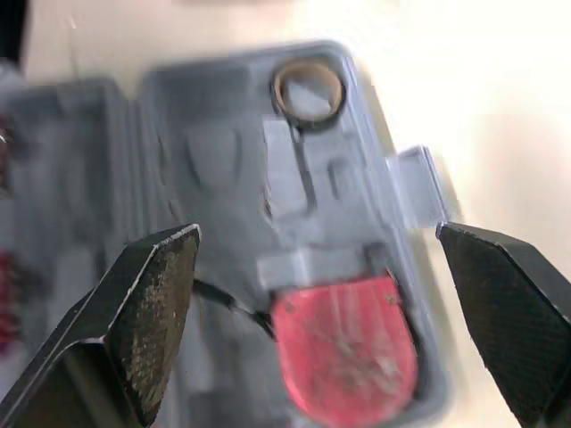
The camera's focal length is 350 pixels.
the dark tape roll width (real) = 4.2 cm
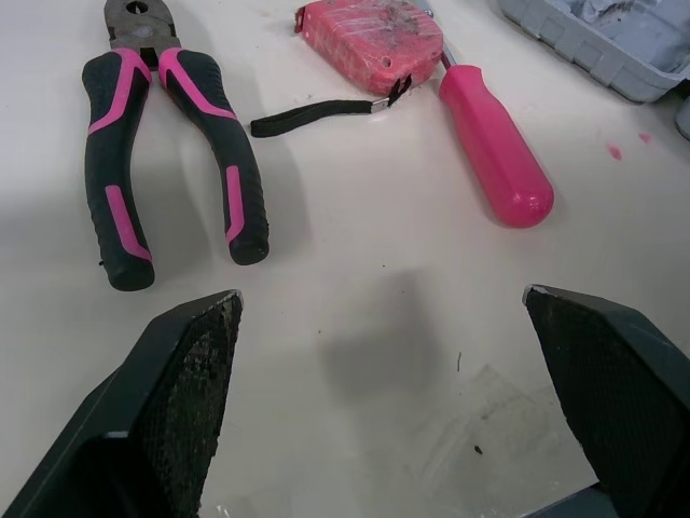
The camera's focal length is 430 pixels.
the small screwdriver width (real) = 2.3 cm
